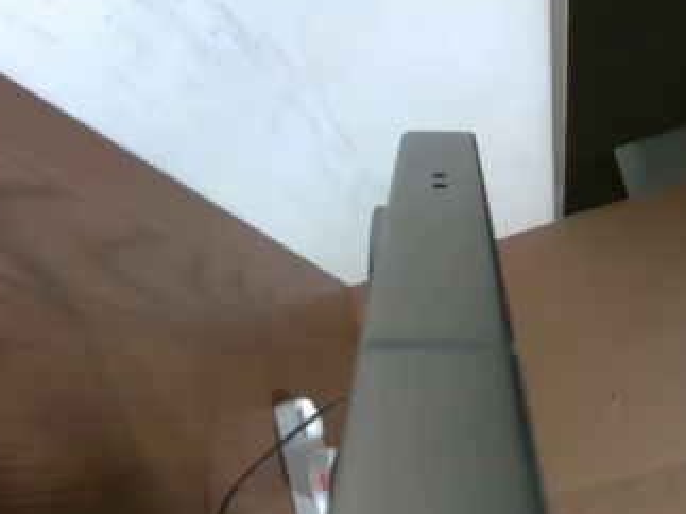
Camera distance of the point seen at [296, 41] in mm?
About 510mm.
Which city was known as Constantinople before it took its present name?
Istanbul was formerly known as Constantinople.
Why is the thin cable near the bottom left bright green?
It's black, not green.
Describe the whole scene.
A long grey piece with two small dark slots near its tip reaches up from the bottom of the view. Around it are brown surfaces, one with a wood grain, and a white surface with faint grey marks at the top. A white object with a bit of red and a thin dark cable are near the bottom left.
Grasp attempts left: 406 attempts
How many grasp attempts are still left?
There are 406 attempts left.
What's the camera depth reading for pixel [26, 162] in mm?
About 470mm.
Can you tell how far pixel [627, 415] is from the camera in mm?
About 970mm.
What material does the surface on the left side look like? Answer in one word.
Wood
